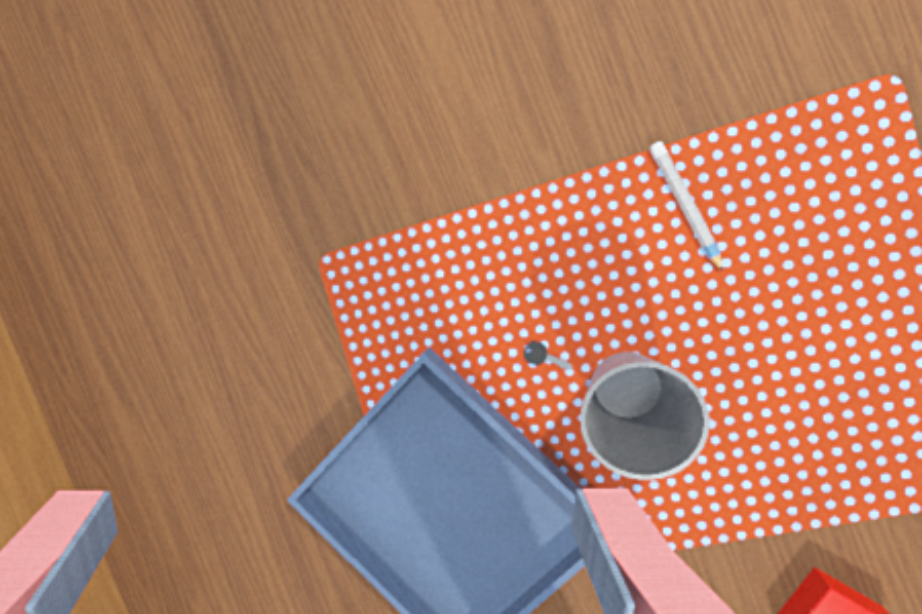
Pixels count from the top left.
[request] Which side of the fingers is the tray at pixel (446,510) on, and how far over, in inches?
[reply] 2.2 inches right
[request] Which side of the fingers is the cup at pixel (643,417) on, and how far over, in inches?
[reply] 8.0 inches right
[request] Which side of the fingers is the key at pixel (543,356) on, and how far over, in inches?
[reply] 5.1 inches right
